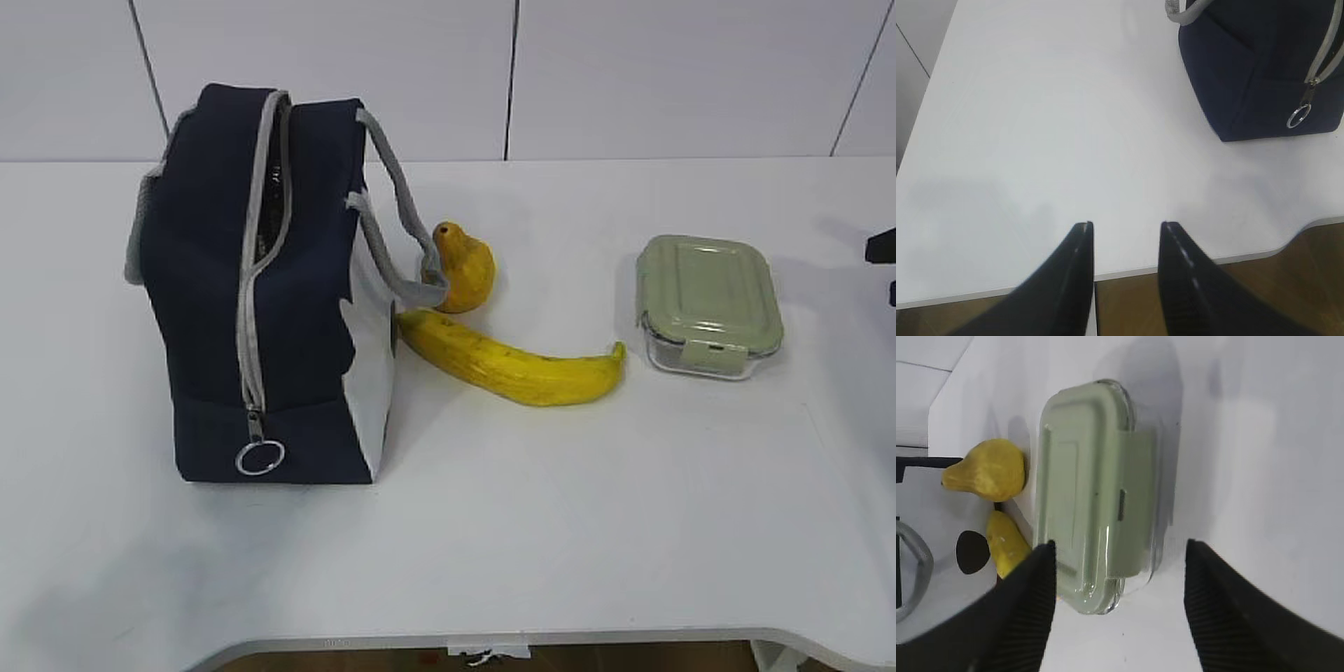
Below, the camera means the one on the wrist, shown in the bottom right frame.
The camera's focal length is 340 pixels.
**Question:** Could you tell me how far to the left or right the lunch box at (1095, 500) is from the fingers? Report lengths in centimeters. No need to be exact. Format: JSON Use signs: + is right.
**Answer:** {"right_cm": -1}

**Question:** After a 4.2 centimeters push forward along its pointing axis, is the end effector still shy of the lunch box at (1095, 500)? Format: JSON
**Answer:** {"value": true}

